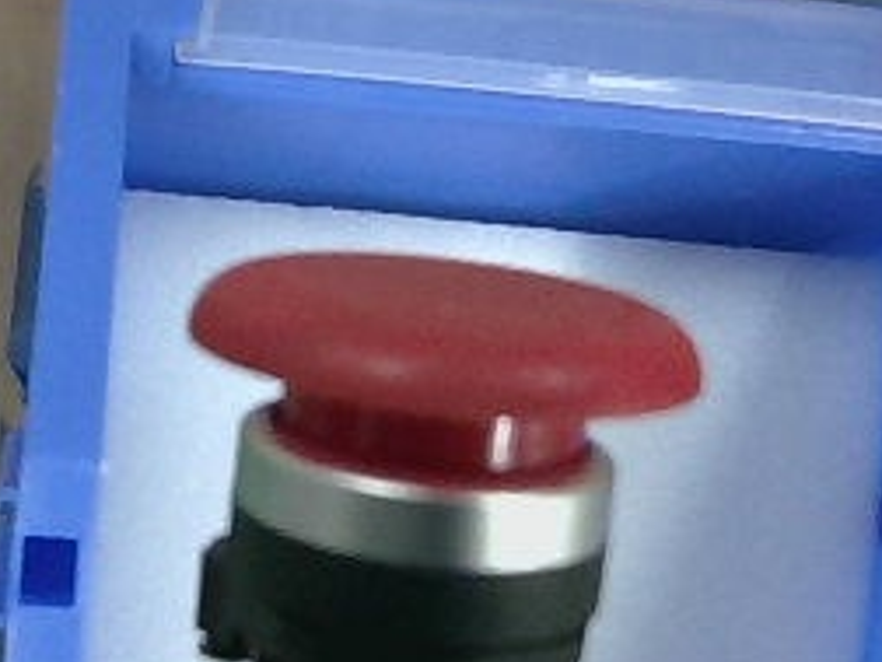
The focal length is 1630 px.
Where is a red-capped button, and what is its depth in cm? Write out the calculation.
Position in the image: (425, 366)
Edge pixels: (209, 348), (697, 389)
Apparent size = √((697 - 209)² + (389 - 348)²) = 490 px
Physical size ≈ 4.0 cm
Distance from the camera = focal length · physical size / apparent size = 1630 · 4.0 / 490 = 13.3 cm
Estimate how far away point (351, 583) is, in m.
0.128
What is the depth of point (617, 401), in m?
0.128
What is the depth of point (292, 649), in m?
0.132
